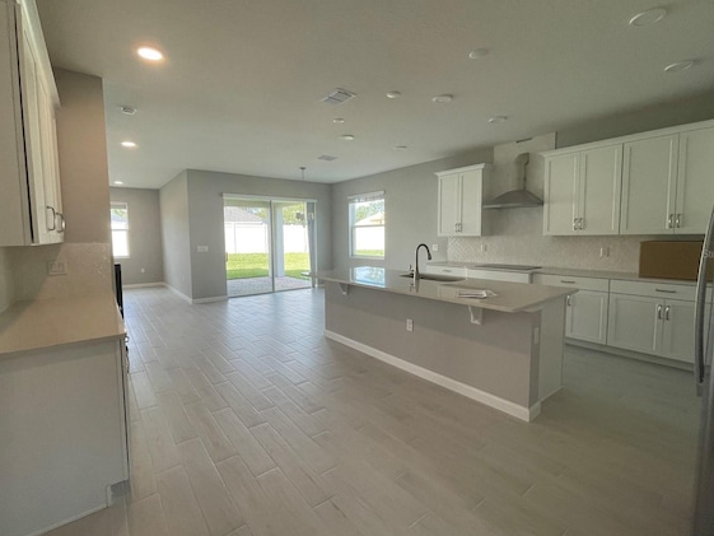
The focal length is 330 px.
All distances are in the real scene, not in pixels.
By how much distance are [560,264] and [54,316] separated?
17.3 feet

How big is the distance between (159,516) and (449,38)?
10.6 ft

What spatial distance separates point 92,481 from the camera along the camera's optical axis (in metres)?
1.64

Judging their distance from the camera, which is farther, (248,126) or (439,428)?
(248,126)

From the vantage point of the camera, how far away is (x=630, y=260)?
3969 millimetres

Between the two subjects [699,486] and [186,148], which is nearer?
[699,486]

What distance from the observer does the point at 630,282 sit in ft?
11.6

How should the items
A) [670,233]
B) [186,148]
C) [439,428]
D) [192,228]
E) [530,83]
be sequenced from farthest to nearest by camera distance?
1. [192,228]
2. [186,148]
3. [670,233]
4. [530,83]
5. [439,428]

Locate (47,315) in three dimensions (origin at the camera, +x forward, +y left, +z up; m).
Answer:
(1.99, 1.96, -0.29)

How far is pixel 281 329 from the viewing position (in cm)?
475

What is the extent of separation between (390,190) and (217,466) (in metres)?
5.89

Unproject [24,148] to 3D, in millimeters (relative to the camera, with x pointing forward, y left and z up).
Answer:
(1282, 1396, 504)

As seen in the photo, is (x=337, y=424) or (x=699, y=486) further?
(x=337, y=424)

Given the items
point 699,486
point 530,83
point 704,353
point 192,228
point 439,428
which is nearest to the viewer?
point 699,486

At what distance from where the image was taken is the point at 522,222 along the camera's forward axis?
15.8 feet

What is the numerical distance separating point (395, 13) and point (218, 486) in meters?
2.89

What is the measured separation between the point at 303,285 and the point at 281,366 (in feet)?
15.9

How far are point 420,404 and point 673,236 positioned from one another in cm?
338

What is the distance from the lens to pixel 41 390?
147cm

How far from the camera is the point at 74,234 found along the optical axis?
2.52 metres

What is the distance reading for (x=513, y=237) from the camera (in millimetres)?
4932

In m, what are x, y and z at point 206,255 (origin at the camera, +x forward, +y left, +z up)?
(6.58, 3.11, 0.28)

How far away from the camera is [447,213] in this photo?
5.43 metres
